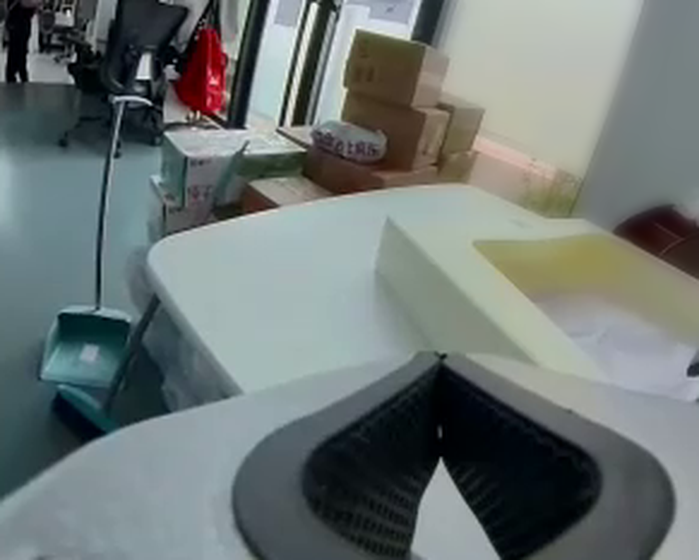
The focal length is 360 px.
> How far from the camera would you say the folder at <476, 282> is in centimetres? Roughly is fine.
24 cm
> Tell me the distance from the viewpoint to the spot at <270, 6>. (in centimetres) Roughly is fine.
213 cm
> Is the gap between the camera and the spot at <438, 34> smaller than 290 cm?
Yes
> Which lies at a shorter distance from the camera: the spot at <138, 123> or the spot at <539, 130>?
The spot at <539, 130>
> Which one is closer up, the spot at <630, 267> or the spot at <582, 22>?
The spot at <630, 267>
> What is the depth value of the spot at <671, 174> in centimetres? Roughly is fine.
75 cm
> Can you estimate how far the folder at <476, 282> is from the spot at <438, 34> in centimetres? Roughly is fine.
161 cm
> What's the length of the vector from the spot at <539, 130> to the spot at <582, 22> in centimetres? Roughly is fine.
48 cm
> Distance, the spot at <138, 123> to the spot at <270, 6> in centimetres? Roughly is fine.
127 cm
